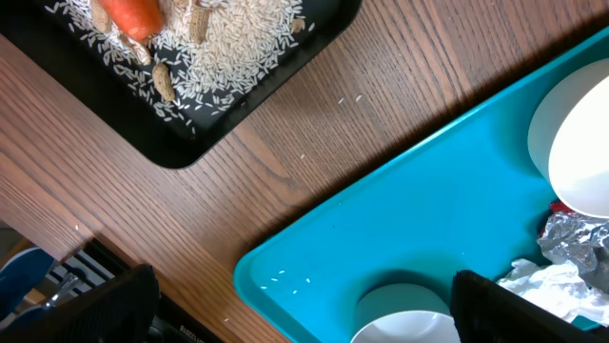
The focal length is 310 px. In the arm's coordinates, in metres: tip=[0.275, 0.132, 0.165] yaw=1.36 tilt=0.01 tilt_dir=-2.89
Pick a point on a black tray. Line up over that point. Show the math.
Black tray: pixel (36, 30)
Where the gripper would land: (306, 121)
Gap right in the picture ≈ -0.192 m
Gap up in the picture ≈ 0.066 m
Picture right, in the arm's axes = (cos(yaw), sin(yaw)) = (cos(1.36), sin(1.36)) = (0.209, 0.978)
Picture up, in the arm's axes = (-sin(yaw), cos(yaw)) = (-0.978, 0.209)
Move = gap right × picture right + gap up × picture up = -0.192 × (0.209, 0.978) + 0.066 × (-0.978, 0.209) = (-0.105, -0.174) m
Target = tip + move = (0.275, 0.132) + (-0.105, -0.174) = (0.170, -0.042) m
Distance to move = √((-0.105)² + (-0.174)²) = 0.203 m
Already lined up (within 0.02 m)? 0.203 ≥ 0.02, so no
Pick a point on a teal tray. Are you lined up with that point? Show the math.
Teal tray: pixel (442, 214)
Where the gripper would land: (306, 121)
Gap right in the picture ≈ 0.128 m
Gap up in the picture ≈ -0.086 m
Picture right, in the arm's axes = (cos(yaw), sin(yaw)) = (cos(1.36), sin(1.36)) = (0.209, 0.978)
Picture up, in the arm's axes = (-sin(yaw), cos(yaw)) = (-0.978, 0.209)
Move = gap right × picture right + gap up × picture up = 0.128 × (0.209, 0.978) + (-0.086) × (-0.978, 0.209) = (0.111, 0.107) m
Target = tip + move = (0.275, 0.132) + (0.111, 0.107) = (0.386, 0.239) m
Distance to move = √(0.111² + 0.107²) = 0.154 m
Lined up (within 0.02 m)? 0.154 ≥ 0.02, so no
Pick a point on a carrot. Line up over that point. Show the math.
Carrot: pixel (136, 17)
Where the gripper would land: (306, 121)
Gap right in the picture ≈ -0.105 m
Gap up in the picture ≈ 0.074 m
Picture right, in the arm's axes = (cos(yaw), sin(yaw)) = (cos(1.36), sin(1.36)) = (0.209, 0.978)
Picture up, in the arm's axes = (-sin(yaw), cos(yaw)) = (-0.978, 0.209)
Move = gap right × picture right + gap up × picture up = -0.105 × (0.209, 0.978) + 0.074 × (-0.978, 0.209) = (-0.094, -0.087) m
Target = tip + move = (0.275, 0.132) + (-0.094, -0.087) = (0.181, 0.045) m
Distance to move = √((-0.094)² + (-0.087)²) = 0.128 m
Already lined up (within 0.02 m)? 0.128 ≥ 0.02, so no
